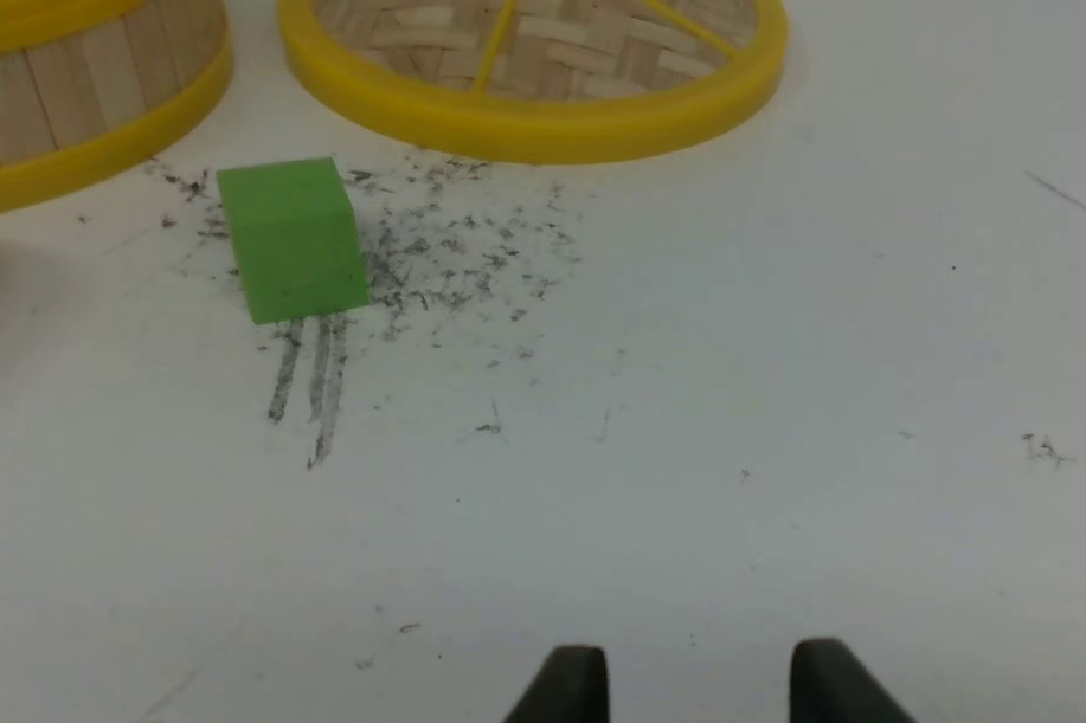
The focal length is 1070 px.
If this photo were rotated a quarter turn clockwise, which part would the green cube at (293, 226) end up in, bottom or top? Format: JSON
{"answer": "top"}

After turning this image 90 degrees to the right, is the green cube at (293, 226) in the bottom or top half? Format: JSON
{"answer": "top"}

